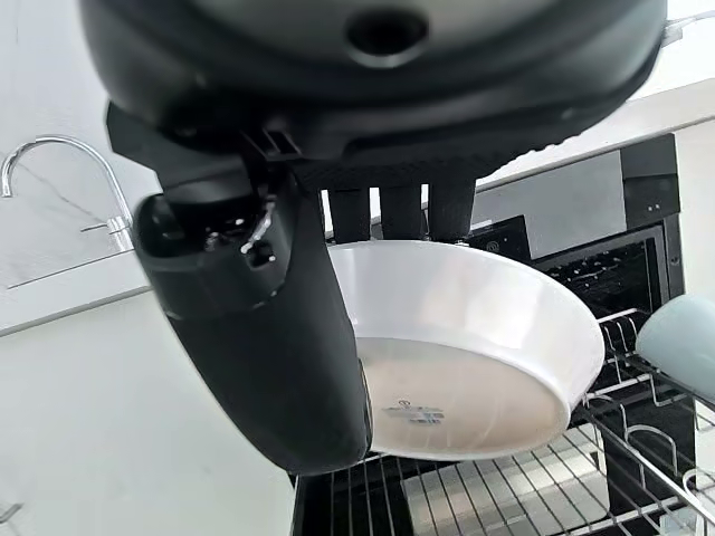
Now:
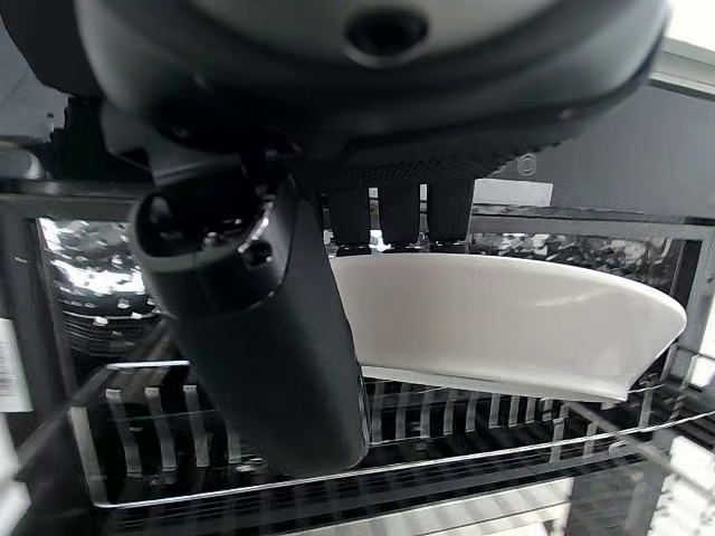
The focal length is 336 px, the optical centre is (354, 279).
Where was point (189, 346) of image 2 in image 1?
on the gripper
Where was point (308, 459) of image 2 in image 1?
on the gripper
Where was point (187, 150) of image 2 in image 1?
on the gripper
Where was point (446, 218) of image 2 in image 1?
on the gripper
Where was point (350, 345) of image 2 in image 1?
on the gripper
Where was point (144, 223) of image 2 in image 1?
on the gripper
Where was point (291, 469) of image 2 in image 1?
on the gripper
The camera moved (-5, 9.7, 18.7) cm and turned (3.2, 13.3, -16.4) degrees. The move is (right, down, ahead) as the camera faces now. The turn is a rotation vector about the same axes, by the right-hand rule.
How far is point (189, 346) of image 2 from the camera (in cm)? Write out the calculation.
In image 1: it moves with the camera, so can't triangulate
Depth by eye ≈ 6.2 cm
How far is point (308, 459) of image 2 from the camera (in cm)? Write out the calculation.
In image 1: it moves with the camera, so can't triangulate
Depth by eye ≈ 8.9 cm
